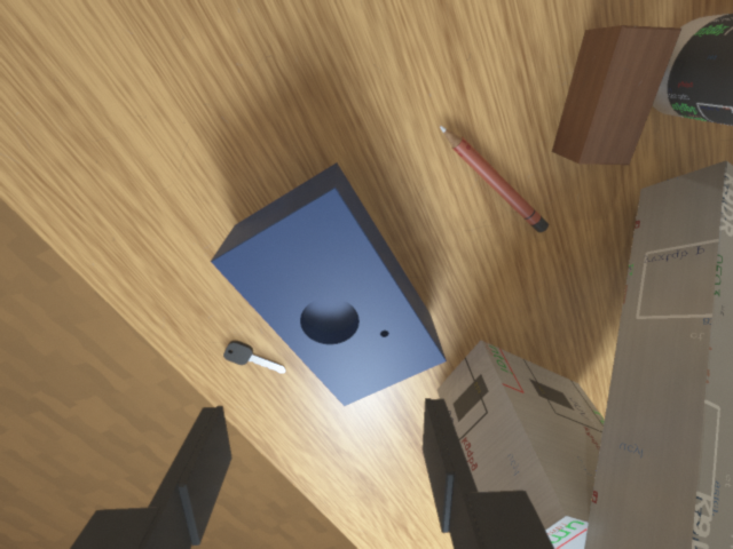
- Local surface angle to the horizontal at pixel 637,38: 0°
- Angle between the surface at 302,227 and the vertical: 90°
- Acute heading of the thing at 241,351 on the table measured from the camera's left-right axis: 31°
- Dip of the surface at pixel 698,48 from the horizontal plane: 90°
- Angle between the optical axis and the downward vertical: 30°
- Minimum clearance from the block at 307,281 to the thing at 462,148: 5.9 centimetres
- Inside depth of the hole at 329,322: 1.2 centimetres
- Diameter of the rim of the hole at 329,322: 3.4 centimetres
